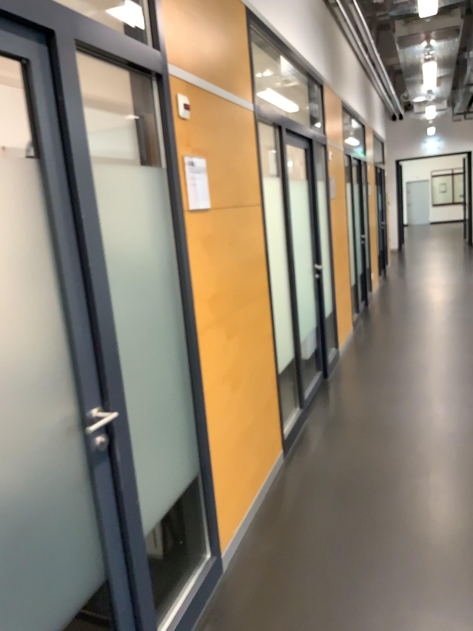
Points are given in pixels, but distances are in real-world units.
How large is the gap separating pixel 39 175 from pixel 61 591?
1105 millimetres

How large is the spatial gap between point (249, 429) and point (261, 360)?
39 cm

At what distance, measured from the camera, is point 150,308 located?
187 cm

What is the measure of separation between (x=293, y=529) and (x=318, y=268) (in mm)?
2378

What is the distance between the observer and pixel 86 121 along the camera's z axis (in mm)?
1511

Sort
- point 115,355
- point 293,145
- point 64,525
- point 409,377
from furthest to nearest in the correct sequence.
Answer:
point 409,377 > point 293,145 > point 115,355 > point 64,525

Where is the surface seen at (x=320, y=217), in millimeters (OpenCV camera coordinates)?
(705, -762, 4426)

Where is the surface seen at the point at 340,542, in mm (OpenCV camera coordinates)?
(486, 1087, 2477)

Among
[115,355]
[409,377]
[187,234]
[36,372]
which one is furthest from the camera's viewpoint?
[409,377]

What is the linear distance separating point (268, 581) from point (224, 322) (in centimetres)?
113

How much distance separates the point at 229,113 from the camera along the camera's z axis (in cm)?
261

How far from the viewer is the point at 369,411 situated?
393 cm

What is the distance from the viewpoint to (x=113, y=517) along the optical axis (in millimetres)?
1606

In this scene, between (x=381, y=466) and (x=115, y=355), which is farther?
(x=381, y=466)

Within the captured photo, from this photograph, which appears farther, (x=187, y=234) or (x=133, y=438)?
(x=187, y=234)

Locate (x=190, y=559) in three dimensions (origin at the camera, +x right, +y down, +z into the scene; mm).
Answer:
(-202, 1106, 2346)

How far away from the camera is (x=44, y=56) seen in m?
1.38

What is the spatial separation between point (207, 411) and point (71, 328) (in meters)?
0.95

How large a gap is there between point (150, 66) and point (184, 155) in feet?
1.16

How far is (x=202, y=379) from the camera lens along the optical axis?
7.27 ft

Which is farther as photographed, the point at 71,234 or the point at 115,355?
the point at 115,355

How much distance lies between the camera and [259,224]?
9.63ft

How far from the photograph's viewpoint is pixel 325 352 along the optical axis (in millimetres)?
4684
